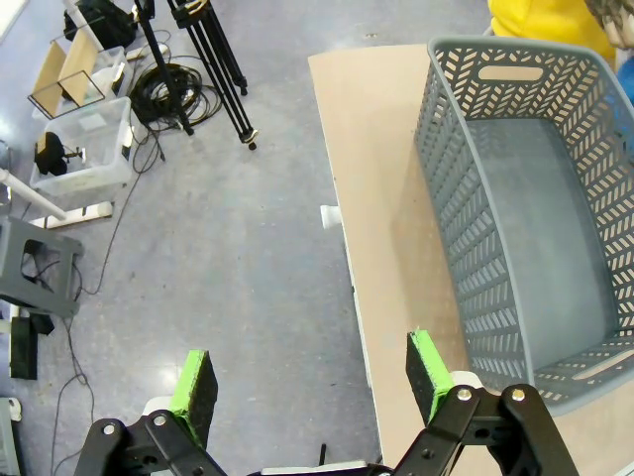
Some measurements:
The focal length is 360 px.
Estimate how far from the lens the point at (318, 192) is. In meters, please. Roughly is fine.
1.31 m.
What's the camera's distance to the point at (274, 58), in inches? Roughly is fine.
Estimated at 61 in.
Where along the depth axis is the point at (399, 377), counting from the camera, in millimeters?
That's 302 mm.
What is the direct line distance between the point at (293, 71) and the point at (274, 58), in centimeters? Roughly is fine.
Close to 14 cm.
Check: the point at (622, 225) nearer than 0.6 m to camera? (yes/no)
Yes
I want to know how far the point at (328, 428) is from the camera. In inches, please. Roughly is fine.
The depth is 42 in.
